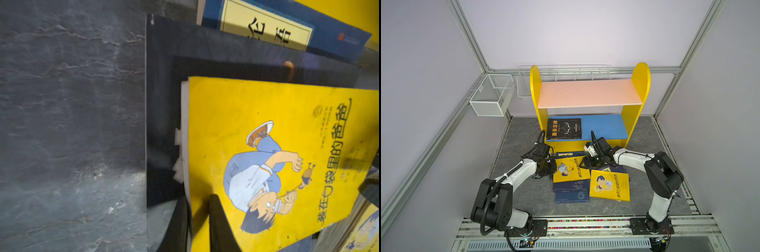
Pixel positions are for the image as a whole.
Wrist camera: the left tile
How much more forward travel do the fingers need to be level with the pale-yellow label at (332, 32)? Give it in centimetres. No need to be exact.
9 centimetres.

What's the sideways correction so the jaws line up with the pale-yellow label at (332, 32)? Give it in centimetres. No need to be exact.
13 centimetres to the right.

